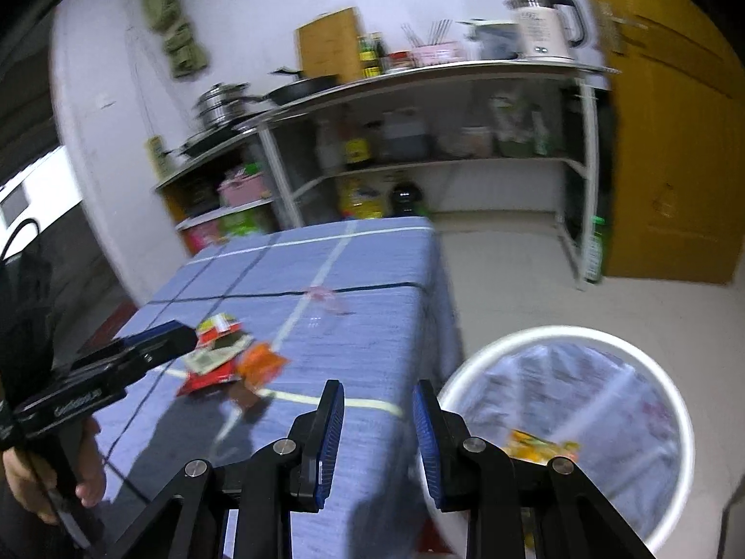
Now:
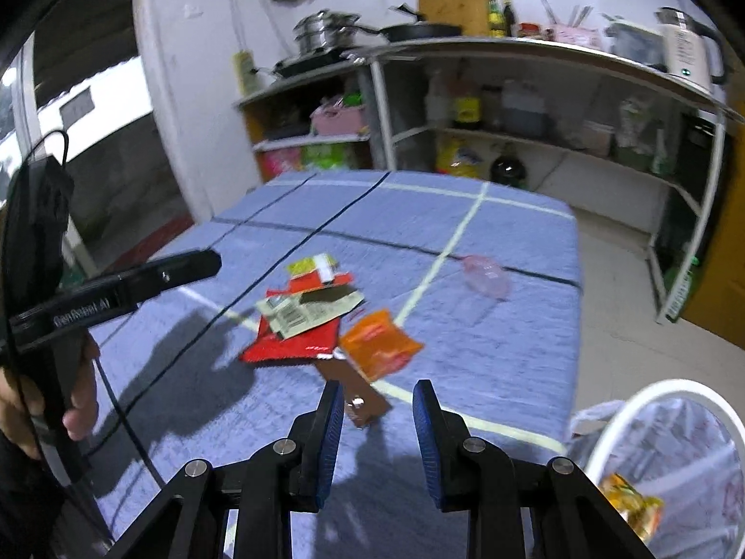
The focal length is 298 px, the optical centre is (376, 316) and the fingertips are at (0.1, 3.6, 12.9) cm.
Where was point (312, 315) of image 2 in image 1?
[219, 356]
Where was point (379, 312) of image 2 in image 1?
[260, 345]
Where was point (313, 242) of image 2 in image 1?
[221, 305]
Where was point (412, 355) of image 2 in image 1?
[281, 368]
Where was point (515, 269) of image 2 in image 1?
[364, 287]
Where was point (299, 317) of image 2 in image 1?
[211, 360]
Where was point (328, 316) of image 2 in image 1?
[229, 354]
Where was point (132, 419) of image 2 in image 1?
[113, 460]
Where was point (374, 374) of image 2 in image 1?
[257, 385]
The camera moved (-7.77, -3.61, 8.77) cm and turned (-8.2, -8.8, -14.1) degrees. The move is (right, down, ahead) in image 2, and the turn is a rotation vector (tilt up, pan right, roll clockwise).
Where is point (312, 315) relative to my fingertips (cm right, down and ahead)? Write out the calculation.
Same point in image 1: (219, 356)
Lens distortion: too large to triangulate
Depth ≈ 23.3 cm
Right of the camera = (x - centre x) · depth / focal length = (312 - 376) · 23.3 / 298 = -5.0 cm
Down from the camera = (y - centre y) · depth / focal length = (315 - 316) · 23.3 / 298 = -0.1 cm
Offset = (right, down, depth) - fingertips = (-5.0, -0.1, 23.3) - (0.1, 3.6, 12.9) = (-5.1, -3.7, 10.4) cm
Is that point where the fingertips would close? no
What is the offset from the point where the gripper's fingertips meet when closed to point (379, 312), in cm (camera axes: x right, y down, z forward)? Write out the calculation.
Same point in image 1: (260, 345)
Lens distortion: too large to triangulate
Depth ≈ 23.1 cm
Right of the camera = (x - centre x) · depth / focal length = (379 - 376) · 23.1 / 298 = 0.2 cm
Down from the camera = (y - centre y) · depth / focal length = (312 - 316) · 23.1 / 298 = -0.3 cm
Offset = (right, down, depth) - fingertips = (0.2, -0.3, 23.1) - (0.1, 3.6, 12.9) = (0.1, -3.9, 10.2) cm
Is that point where the fingertips would close? no
